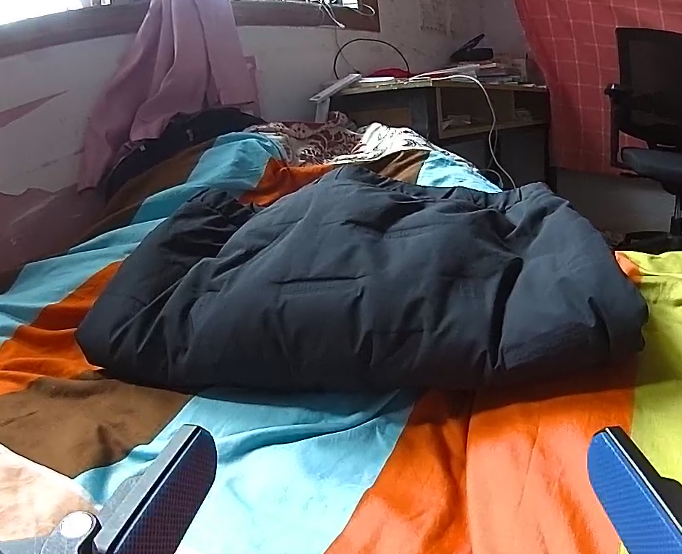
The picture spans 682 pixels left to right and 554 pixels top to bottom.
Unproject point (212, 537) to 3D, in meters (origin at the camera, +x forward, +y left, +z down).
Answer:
(0.244, 0.088, 0.164)

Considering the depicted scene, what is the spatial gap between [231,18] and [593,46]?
143.6cm

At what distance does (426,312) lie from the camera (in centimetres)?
31.2

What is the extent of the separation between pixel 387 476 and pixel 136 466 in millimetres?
201

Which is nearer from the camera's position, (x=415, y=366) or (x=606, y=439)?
(x=606, y=439)

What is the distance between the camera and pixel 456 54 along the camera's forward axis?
5.418 ft

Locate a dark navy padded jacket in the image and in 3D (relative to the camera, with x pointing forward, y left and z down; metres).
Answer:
(366,283), at (0.334, -0.019, 0.005)

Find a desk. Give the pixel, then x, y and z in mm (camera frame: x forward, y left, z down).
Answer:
(453, 101), at (1075, -279, -460)

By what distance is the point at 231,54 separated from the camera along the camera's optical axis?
93.3 cm

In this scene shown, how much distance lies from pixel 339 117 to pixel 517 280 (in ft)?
2.738

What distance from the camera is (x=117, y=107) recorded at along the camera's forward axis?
0.816m

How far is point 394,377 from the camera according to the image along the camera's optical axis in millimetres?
319

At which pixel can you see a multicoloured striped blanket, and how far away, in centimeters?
(482, 508), 23.5 centimeters

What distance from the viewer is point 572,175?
178.5 cm

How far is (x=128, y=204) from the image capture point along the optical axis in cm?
74.1

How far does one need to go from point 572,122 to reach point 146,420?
6.258 feet

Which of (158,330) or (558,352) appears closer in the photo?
(558,352)

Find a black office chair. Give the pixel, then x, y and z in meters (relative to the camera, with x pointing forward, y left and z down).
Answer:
[678, 138], at (1.289, -1.257, -0.560)

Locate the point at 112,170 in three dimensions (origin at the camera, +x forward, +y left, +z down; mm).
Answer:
(819, 474, -220)

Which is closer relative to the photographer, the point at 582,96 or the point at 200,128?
the point at 200,128

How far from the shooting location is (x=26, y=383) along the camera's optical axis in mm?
369
